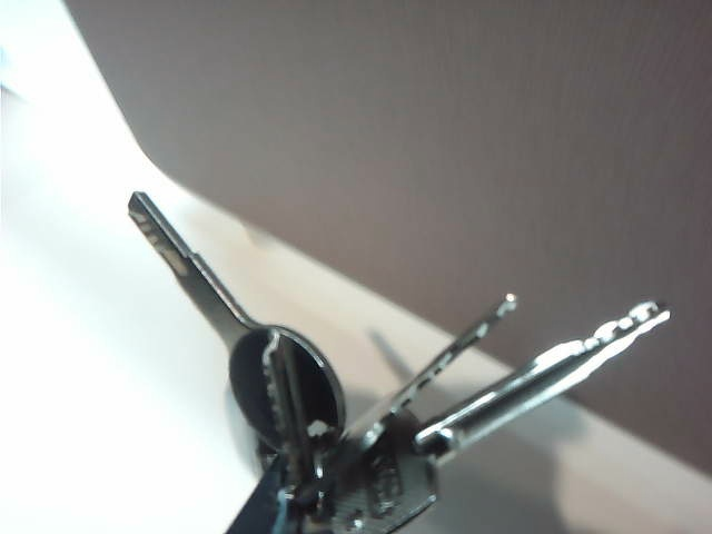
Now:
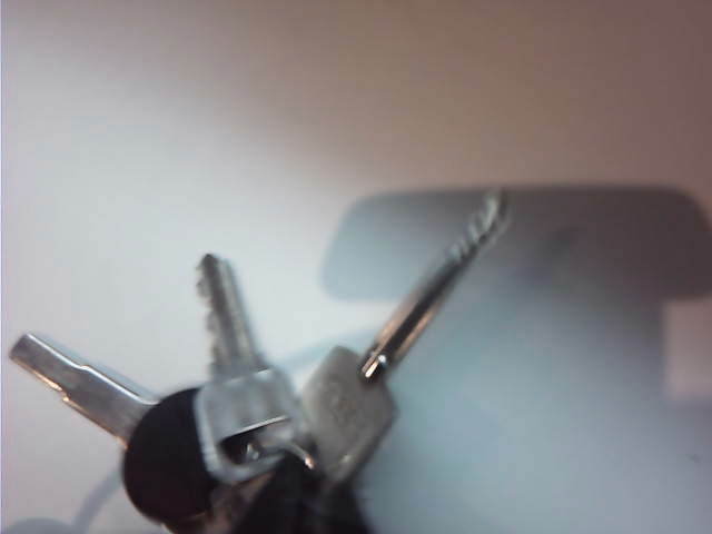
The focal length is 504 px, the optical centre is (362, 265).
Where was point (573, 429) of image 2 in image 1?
out of view
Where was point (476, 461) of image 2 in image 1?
out of view
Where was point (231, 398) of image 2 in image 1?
out of view
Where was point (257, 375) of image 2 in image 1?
out of view
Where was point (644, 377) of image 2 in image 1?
out of view
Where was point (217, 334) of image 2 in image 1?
out of view
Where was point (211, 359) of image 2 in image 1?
out of view
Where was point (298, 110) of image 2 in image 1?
hidden
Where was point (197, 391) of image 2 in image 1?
out of view
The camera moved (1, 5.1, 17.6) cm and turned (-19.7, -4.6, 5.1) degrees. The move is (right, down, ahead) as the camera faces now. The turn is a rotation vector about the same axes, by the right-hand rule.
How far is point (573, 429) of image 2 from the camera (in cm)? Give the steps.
Same point in image 1: out of view, so can't triangulate
Depth ≈ 10.4 cm
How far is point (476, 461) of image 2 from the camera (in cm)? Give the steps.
Same point in image 1: out of view, so can't triangulate
Depth ≈ 10.5 cm
